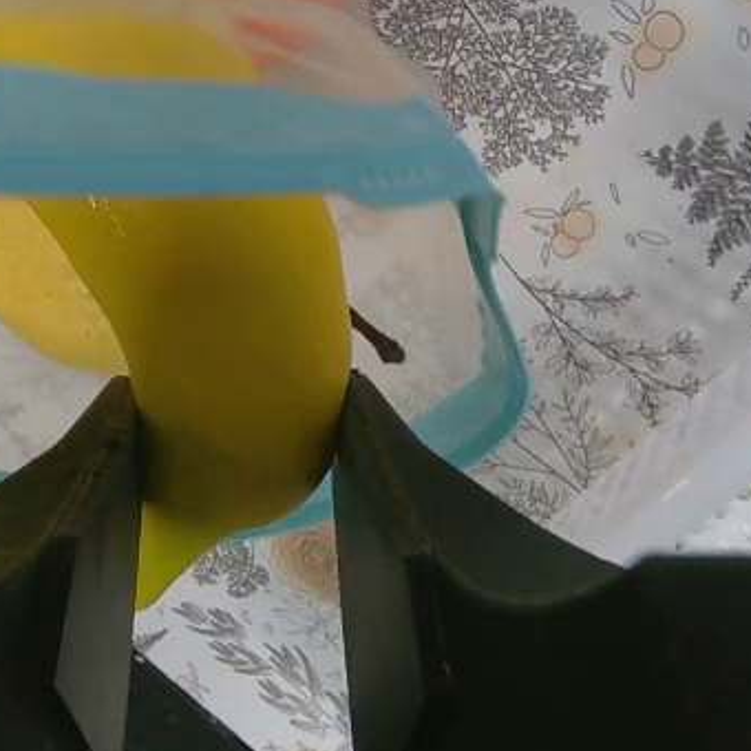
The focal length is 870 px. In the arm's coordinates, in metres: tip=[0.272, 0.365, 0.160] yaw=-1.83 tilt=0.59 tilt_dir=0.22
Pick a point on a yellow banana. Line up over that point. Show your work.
Yellow banana: at (219, 294)
Going straight down, the gripper lands at: (244, 392)
Offset right in the image ≈ 0.006 m (measured parallel to the ground, though from here the point appears left of the landing spot)
Offset up in the image ≈ 0.029 m
Image right, in the arm's axes = (cos(yaw), sin(yaw)) = (cos(-1.83), sin(-1.83)) = (-0.256, -0.967)
Image up, in the arm's axes = (-sin(yaw), cos(yaw)) = (0.967, -0.256)
Move = offset right * image right + offset up * image up = 0.006 * (-0.256, -0.967) + 0.029 * (0.967, -0.256) = (0.027, -0.013) m
New position = tip + move = (0.272, 0.365) + (0.027, -0.013) = (0.299, 0.352) m
Distance to move = sqrt(0.027^2 + (-0.013)^2) = 0.030 m
Already lined up (within 0.02 m)? 0.030 >= 0.02, so no
